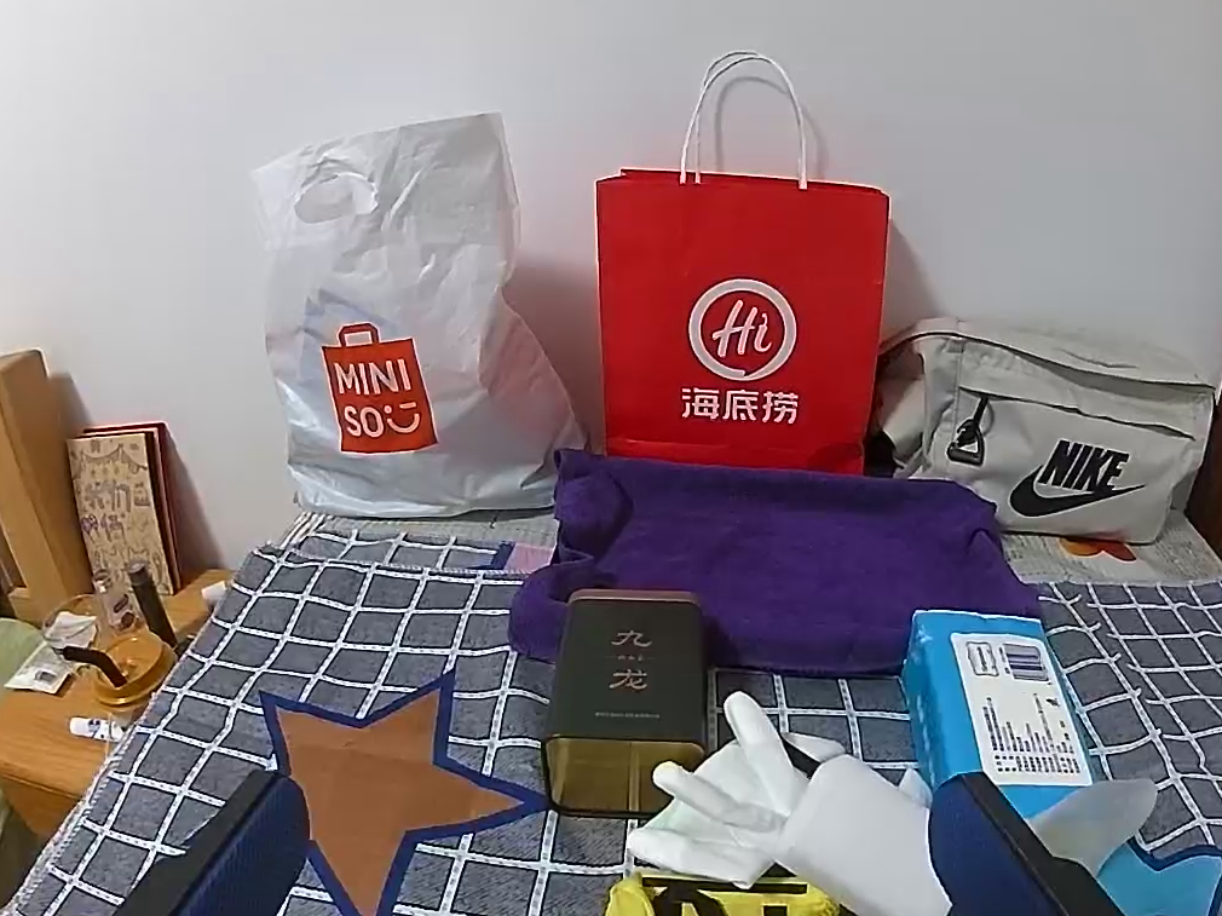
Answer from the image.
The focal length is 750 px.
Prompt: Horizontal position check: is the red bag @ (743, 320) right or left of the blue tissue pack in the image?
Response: left

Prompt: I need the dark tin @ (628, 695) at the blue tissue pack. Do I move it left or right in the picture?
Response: right

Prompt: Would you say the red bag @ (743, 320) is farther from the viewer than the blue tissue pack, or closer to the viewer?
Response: farther

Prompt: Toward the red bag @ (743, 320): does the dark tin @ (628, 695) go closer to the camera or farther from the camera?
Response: farther

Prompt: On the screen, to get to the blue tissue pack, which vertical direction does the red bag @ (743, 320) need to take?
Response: down

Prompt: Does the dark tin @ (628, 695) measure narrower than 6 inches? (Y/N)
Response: Y

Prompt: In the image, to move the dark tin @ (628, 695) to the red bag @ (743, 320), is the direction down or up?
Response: up

